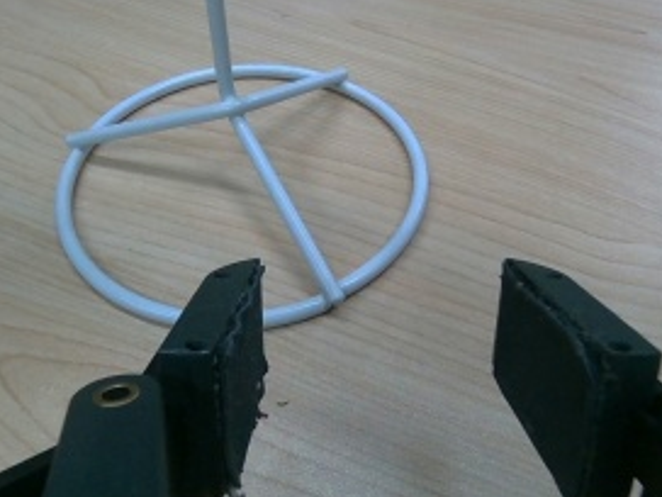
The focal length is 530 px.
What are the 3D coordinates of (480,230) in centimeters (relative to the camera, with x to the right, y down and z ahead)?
(5.3, -0.6, 18.7)

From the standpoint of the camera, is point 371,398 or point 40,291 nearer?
point 371,398

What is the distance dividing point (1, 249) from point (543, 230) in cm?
18.8

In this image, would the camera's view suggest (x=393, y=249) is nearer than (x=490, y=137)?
Yes

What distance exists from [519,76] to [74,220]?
0.657ft

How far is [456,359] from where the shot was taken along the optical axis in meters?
0.16

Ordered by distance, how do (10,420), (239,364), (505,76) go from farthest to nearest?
(505,76) > (10,420) > (239,364)

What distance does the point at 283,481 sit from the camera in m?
0.13

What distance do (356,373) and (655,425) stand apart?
9.3cm

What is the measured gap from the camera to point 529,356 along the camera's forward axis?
88mm

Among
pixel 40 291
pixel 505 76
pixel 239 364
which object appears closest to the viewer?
pixel 239 364

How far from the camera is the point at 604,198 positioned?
0.20 metres

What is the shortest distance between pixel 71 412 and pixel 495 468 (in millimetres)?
111

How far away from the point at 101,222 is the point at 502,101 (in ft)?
0.57

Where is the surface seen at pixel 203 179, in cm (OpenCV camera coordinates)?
(-4.8, -2.6, 20.2)

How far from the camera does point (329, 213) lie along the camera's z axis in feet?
0.63

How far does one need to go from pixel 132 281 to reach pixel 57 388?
1.56 inches

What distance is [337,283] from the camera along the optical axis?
0.16 meters

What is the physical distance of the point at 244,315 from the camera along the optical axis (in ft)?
0.28

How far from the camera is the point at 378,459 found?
13.7cm

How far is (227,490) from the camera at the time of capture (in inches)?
2.99

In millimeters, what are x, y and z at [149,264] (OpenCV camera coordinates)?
(-60, 5, 177)

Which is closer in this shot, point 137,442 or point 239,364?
point 137,442
